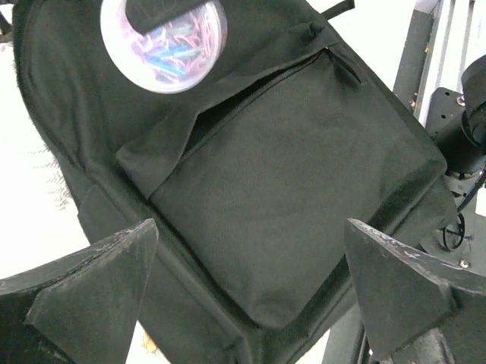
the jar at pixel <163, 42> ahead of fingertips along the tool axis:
7cm
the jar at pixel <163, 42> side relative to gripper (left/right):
left
